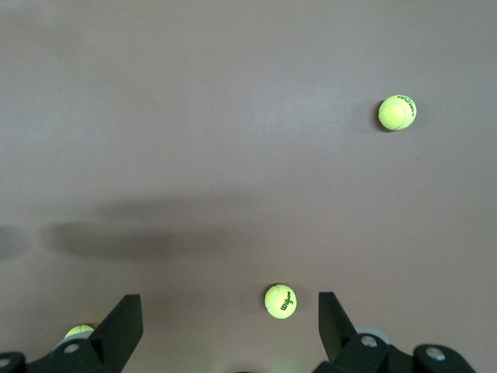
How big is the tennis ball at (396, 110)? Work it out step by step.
Real size ≈ 6.5 cm
Edge pixels: (389, 97), (405, 127)
Size in pixels = sqrt((405 - 389)^2 + (127 - 97)^2) = 34 px
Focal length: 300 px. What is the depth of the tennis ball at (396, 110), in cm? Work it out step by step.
Distance from the camera = focal length * real size / size in pixels = 300 * 6.5 / 34 = 57.4 cm
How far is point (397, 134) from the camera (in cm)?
62.2
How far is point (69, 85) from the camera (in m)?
0.626
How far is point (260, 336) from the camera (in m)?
0.697
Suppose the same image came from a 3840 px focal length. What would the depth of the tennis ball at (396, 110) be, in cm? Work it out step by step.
Distance from the camera = focal length * real size / size in pixels = 3840 * 6.5 / 34 = 734.1 cm
